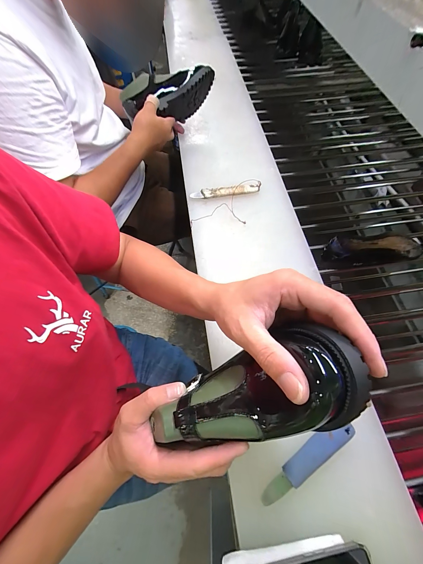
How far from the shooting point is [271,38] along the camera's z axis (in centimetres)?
110.3

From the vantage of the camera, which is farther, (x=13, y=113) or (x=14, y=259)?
(x=13, y=113)

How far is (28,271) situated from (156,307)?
102.4cm

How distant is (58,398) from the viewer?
0.837 feet

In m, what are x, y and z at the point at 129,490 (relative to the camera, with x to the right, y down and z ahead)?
(-0.149, 0.379, 0.420)

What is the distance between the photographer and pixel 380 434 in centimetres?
34.2

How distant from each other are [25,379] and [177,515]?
1005mm

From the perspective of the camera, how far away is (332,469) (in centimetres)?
32.9

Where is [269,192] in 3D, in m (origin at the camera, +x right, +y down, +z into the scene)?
(0.138, -0.214, 0.552)

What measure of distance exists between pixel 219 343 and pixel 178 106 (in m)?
0.583

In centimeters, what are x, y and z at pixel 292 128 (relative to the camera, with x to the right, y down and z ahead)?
(26.6, -50.5, 75.9)

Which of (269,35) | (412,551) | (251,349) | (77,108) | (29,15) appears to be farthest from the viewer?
(269,35)

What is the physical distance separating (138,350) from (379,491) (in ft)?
1.461

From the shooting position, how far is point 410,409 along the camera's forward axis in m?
0.624

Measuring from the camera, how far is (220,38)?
890 mm

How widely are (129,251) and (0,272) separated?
18.3 centimetres

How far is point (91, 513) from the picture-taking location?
0.885ft

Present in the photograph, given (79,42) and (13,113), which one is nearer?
(13,113)

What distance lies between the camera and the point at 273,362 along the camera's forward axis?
0.166m

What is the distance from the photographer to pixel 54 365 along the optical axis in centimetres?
24.0

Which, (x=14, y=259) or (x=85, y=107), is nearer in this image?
(x=14, y=259)

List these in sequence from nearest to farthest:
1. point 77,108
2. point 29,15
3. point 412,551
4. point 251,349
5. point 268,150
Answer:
point 251,349 < point 412,551 < point 29,15 < point 77,108 < point 268,150

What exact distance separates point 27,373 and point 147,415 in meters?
0.123
